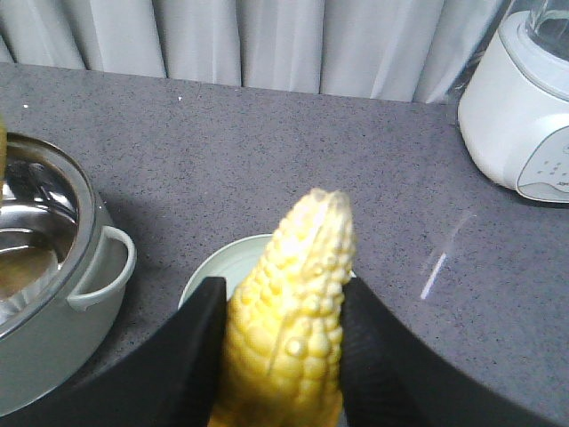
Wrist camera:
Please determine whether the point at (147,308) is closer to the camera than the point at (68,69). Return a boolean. True
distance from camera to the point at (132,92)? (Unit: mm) 704 mm
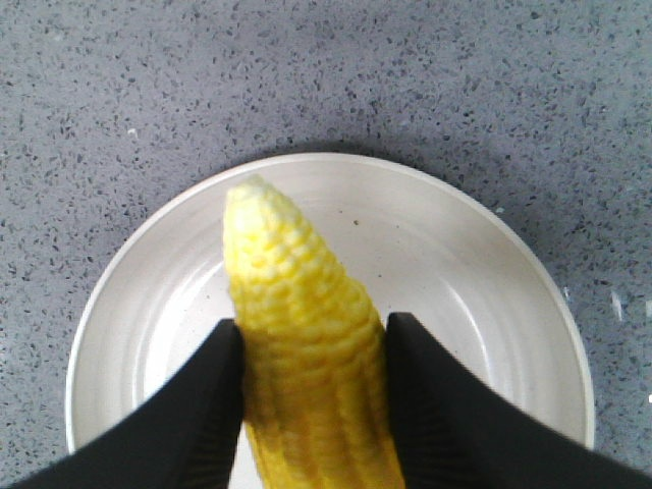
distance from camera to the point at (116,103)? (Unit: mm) 221 mm
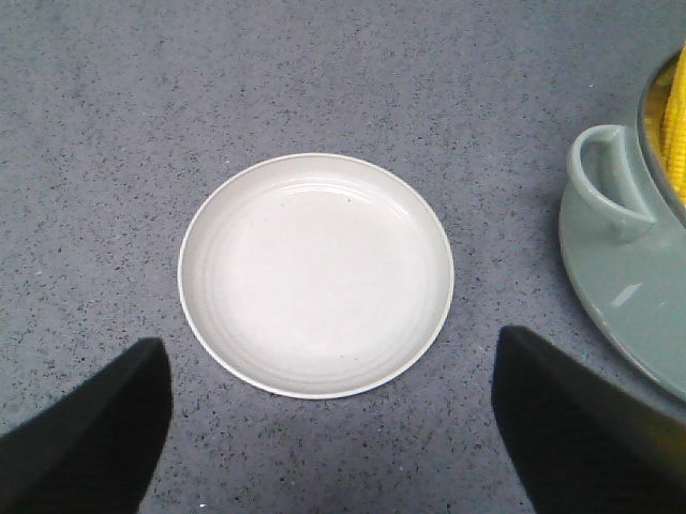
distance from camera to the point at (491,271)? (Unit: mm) 414 mm
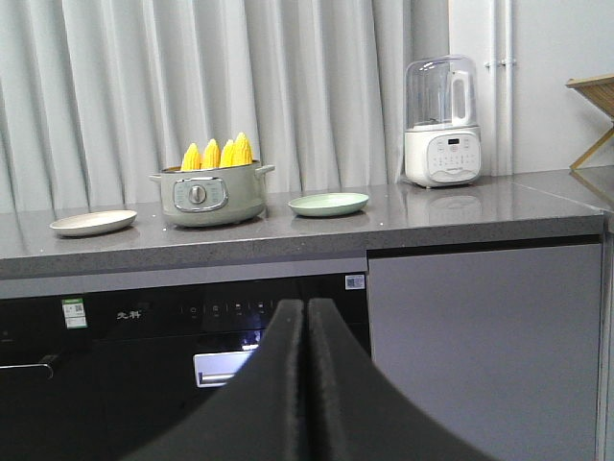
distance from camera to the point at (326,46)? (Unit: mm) 1478 mm
